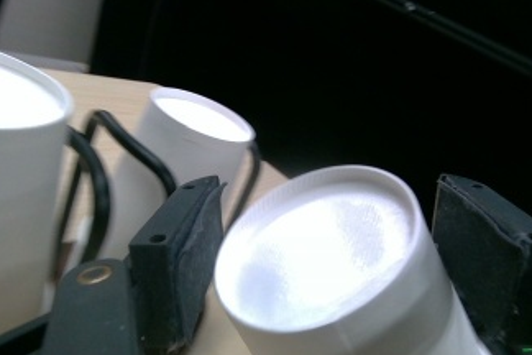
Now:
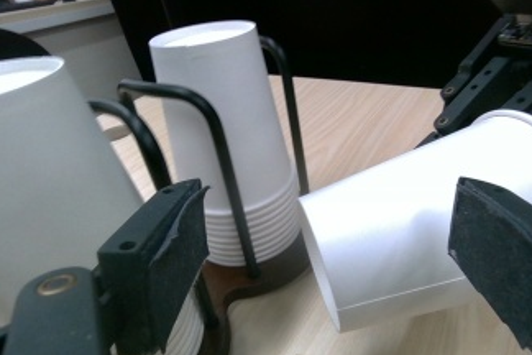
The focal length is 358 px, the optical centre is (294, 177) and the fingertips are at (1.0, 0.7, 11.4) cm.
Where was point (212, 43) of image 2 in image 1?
[210, 137]
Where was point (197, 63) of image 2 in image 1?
[187, 145]
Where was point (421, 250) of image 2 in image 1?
out of view
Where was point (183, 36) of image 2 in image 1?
[185, 107]
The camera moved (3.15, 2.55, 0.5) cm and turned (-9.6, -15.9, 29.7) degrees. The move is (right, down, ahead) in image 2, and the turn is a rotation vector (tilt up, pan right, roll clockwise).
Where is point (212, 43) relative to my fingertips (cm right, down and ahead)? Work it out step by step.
Same point in image 1: (210, 137)
Lens distortion: small
Corrected for the turn = (210, 137) rotated by (9.6, 15.9, -29.7) degrees = (282, 101)
Disparity in x = 282 − 212 = 70 px
Pixels from centre = 282 − 294 = -12 px
Depth = (focal length × move right − pixels from centre × move ahead) ÷ disparity = (358 × 3.15 − (-12) × 0.5) ÷ 70 = (1127.7 − (-6)) ÷ 70 = 1133.7 ÷ 70 = 16.2 cm
Right of the camera = (x − centre x) × depth ÷ focal length = (212 − 294) × 16.2 ÷ 358 = -3.7 cm
Down from the camera = (y − centre y) × depth ÷ focal length = (43 − 177) × 16.2 ÷ 358 = -6.1 cm
From the fingertips = (right, down, depth) − fingertips = (-3.7, -6.1, 16.2) − (1.0, 0.7, 11.4) = (-4.7, -6.8, 4.8) cm
Is that point where the fingertips would close? no
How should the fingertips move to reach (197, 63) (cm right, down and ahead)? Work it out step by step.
Same point in image 1: (187, 145)
Lens distortion: small
Corrected for the turn = (187, 145) rotated by (9.6, 15.9, -29.7) degrees = (268, 120)
Disparity in x = 268 − 197 = 71 px
Pixels from centre = 268 − 294 = -26 px
Depth = (focal length × move right − pixels from centre × move ahead) ÷ disparity = (358 × 3.15 − (-26) × 0.5) ÷ 71 = (1127.7 − (-13)) ÷ 71 = 1140.7 ÷ 71 = 16.1 cm
Right of the camera = (x − centre x) × depth ÷ focal length = (197 − 294) × 16.1 ÷ 358 = -4.4 cm
Down from the camera = (y − centre y) × depth ÷ focal length = (63 − 177) × 16.1 ÷ 358 = -5.1 cm
From the fingertips = (right, down, depth) − fingertips = (-4.4, -5.1, 16.1) − (1.0, 0.7, 11.4) = (-5.4, -5.8, 4.7) cm
Is that point where the fingertips would close? no
